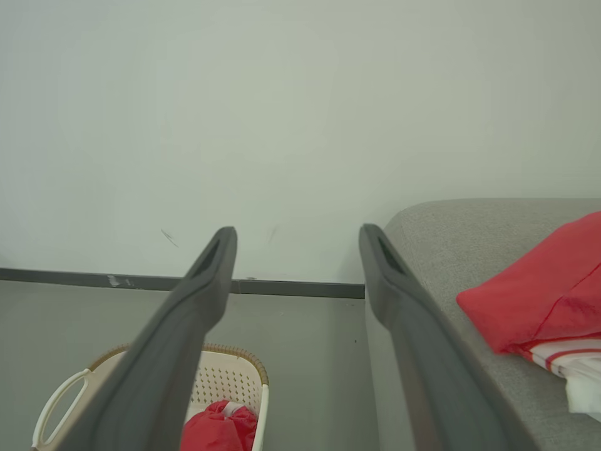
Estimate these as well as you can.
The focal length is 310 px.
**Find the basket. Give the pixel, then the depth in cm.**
231,376, 49 cm

